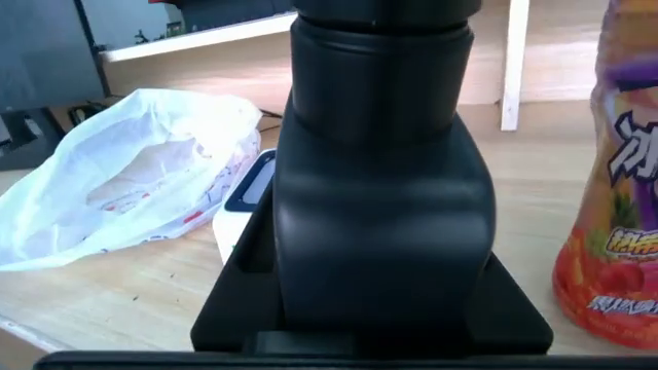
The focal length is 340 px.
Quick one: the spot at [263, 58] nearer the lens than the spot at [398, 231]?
no
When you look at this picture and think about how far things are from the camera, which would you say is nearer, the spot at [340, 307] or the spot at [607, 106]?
The closer one is the spot at [340, 307].
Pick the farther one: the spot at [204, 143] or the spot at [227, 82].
The more distant is the spot at [227, 82].
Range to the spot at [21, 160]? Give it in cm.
77.0 centimetres, roughly.
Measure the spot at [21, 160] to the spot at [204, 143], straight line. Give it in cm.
approx 54.8 centimetres
